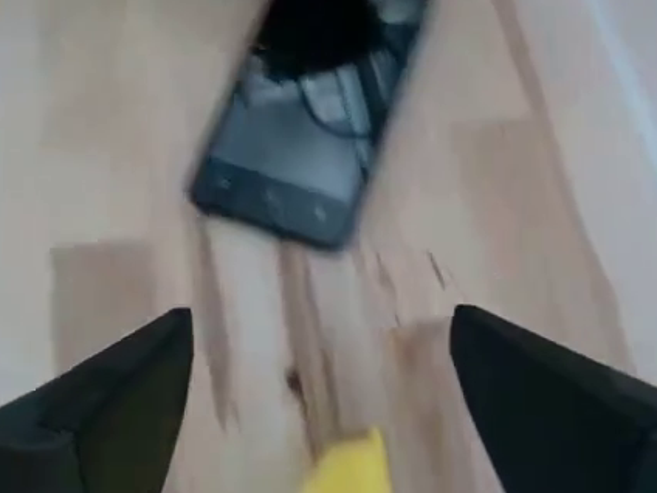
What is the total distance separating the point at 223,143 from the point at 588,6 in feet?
0.606

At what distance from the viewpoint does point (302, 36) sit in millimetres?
227

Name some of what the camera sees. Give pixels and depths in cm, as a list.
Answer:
- smartphone (307, 131): 21.8 cm
- cloth (344, 481): 17.0 cm

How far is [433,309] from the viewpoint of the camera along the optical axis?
0.206m

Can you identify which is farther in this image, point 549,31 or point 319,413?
point 549,31

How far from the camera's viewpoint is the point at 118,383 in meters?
0.067

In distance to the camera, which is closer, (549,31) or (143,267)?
(143,267)

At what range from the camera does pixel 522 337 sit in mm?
93

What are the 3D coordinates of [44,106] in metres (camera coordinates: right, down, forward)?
(-0.130, -0.064, 0.218)

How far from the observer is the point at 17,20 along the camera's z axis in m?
0.229

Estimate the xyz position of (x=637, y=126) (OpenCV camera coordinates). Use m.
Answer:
(0.136, -0.053, 0.234)

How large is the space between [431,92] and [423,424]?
0.142 meters

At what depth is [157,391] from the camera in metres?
0.079

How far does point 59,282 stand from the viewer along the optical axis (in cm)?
19.7

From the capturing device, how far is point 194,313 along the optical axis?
0.199 metres

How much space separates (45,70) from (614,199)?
260 millimetres

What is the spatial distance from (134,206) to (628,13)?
0.246m
